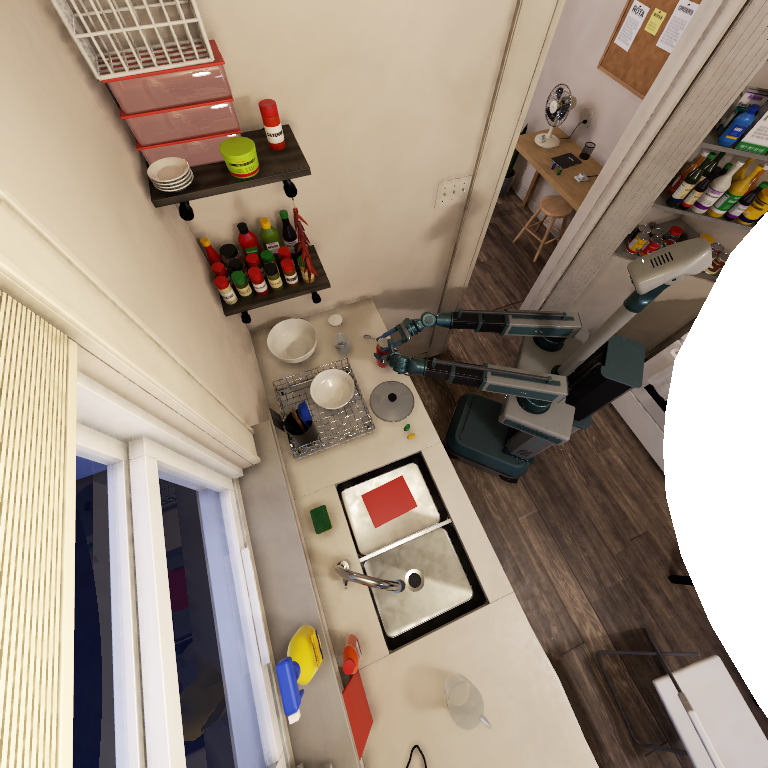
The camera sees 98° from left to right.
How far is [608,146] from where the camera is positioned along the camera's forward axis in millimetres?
2668

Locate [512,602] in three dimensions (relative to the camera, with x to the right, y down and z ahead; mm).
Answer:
(473, 805, 1223)

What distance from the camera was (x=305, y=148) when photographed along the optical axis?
3.586 ft

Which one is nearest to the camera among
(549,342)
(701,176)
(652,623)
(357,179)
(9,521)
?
(9,521)

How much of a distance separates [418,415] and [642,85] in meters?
2.87

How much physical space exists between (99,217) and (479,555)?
57.68 inches

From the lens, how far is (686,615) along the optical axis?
78.22 inches

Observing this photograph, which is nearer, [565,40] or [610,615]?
[610,615]

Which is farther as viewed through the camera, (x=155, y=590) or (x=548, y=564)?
(x=548, y=564)

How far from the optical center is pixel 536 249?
3352 millimetres

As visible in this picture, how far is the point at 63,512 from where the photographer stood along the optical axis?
29.0 cm

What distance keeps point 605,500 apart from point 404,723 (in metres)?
1.91

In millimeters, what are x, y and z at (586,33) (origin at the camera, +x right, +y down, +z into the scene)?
(1555, -2692, 2551)

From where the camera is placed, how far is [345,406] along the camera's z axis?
155.5 cm

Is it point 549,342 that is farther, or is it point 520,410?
point 549,342

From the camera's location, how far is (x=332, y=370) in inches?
60.80

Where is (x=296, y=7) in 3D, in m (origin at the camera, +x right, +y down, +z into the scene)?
(-0.216, -0.928, 0.819)

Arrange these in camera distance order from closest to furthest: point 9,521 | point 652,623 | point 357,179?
1. point 9,521
2. point 357,179
3. point 652,623

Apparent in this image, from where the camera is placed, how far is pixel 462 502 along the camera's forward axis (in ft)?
4.52

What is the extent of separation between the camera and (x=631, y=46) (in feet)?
7.54

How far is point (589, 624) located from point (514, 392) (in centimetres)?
166.6

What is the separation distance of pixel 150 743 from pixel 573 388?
5.178ft

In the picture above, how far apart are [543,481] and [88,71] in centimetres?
274.3
